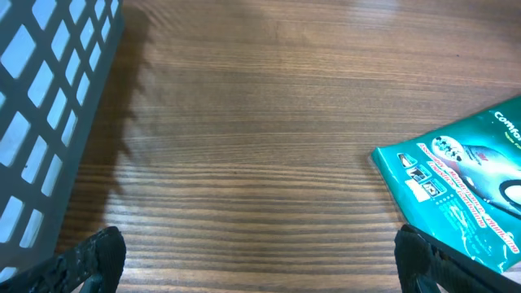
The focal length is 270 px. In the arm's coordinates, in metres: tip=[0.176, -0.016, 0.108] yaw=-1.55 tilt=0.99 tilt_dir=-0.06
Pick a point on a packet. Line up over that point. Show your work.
Packet: pixel (451, 170)
Going straight down, the gripper lands at: (239, 271)
Gap right in the image ≈ 0.199 m
Gap up in the image ≈ 0.091 m
Image right, in the arm's axes = (cos(yaw), sin(yaw)) = (cos(-1.55), sin(-1.55)) = (0.021, -1.000)
Image up, in the arm's axes = (-sin(yaw), cos(yaw)) = (1.000, 0.021)
Move = gap right · image right + gap up · image up = 0.199 · (0.021, -1.000) + 0.091 · (1.000, 0.021) = (0.095, -0.197) m
New position = tip + move = (0.176, -0.016) + (0.095, -0.197) = (0.271, -0.213) m
Length of the move = √(0.095² + (-0.197)²) = 0.219 m
Lined up before the move (within 0.02 m)? 0.219 ≥ 0.02, so no
